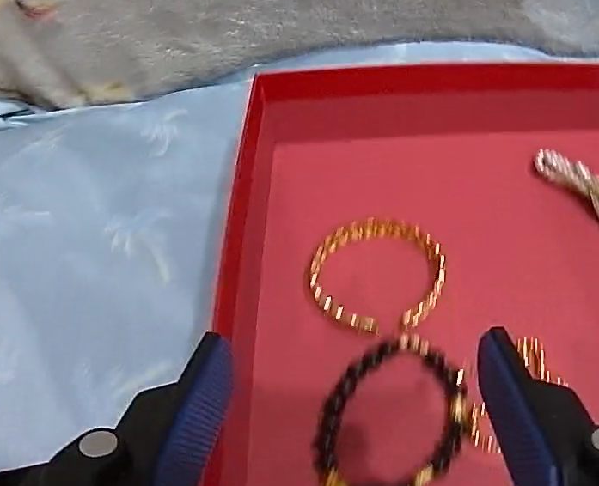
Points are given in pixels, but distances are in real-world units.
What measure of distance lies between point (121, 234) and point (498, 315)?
0.192 meters

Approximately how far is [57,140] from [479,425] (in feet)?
1.028

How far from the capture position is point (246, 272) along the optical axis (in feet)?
0.709

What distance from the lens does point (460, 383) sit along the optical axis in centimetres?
19.3

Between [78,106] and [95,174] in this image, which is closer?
[95,174]

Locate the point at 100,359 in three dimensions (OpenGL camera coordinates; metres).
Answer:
(-0.091, -0.054, -0.226)

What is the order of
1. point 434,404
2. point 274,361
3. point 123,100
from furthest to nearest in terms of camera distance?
point 123,100
point 274,361
point 434,404

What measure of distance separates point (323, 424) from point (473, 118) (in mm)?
178

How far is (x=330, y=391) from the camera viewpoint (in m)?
0.202

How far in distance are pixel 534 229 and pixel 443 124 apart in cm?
7.8

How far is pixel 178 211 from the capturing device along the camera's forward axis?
28.0cm

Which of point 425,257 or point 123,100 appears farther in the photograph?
point 123,100

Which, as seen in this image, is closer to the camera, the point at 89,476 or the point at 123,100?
the point at 89,476

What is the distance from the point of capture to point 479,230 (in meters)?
0.239

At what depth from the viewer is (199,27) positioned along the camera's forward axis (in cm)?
34.0

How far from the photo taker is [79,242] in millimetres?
271

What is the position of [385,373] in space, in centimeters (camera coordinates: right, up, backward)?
(3.3, -5.2, -20.3)

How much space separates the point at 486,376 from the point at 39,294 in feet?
0.739

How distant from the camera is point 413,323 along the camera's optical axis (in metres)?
0.215

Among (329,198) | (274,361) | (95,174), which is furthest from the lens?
(95,174)

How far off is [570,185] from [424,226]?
8.1cm

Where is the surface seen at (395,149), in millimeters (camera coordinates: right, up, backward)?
(51, 50, -277)

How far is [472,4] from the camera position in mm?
305
